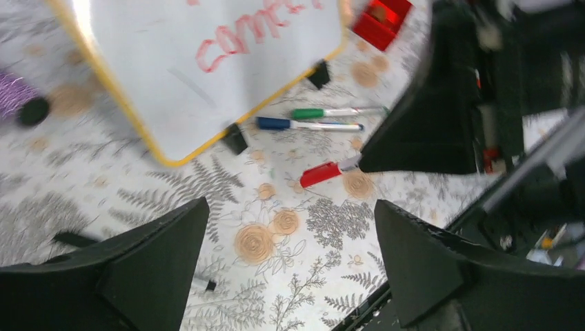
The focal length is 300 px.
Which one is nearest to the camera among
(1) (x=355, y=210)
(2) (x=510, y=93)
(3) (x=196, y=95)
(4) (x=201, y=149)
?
(2) (x=510, y=93)

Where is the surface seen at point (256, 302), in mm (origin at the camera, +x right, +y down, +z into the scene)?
(-36, 128, 283)

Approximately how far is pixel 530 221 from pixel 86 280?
0.51m

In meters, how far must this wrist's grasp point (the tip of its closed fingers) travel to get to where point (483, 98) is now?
0.12

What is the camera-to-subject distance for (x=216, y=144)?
328 millimetres

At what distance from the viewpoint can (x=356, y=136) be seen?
389 millimetres

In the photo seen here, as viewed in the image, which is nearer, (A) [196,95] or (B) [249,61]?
(A) [196,95]

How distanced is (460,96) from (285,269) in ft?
0.73

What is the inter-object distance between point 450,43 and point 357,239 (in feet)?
0.79

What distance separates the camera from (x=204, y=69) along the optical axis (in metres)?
0.28

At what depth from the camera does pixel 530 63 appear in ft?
0.47

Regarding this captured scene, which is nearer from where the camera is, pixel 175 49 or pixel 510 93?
pixel 510 93

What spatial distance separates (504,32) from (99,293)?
168 mm

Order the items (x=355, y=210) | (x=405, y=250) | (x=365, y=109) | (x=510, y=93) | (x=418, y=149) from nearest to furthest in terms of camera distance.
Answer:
(x=405, y=250) → (x=510, y=93) → (x=418, y=149) → (x=355, y=210) → (x=365, y=109)

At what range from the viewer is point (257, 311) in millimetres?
280

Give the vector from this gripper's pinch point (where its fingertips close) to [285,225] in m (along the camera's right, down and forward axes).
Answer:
(-0.007, 0.042, 0.170)

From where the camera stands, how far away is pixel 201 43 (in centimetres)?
26.6

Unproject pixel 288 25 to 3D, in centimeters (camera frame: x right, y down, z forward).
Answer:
(-0.6, -16.0, 33.0)

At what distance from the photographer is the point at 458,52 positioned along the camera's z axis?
0.476ft

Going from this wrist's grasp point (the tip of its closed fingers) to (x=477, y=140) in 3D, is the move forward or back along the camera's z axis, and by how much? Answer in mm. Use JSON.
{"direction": "forward", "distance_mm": 22}

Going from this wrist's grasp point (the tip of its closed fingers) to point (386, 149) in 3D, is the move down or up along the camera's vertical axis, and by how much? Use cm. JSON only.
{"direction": "up", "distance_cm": 3.2}

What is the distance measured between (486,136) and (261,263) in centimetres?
22.4

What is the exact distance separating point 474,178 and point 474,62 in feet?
1.11

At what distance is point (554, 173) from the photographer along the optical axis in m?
0.48

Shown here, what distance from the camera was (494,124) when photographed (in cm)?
16.3

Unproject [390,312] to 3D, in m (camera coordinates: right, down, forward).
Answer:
(0.104, 0.155, 0.317)

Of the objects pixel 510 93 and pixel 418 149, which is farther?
pixel 418 149
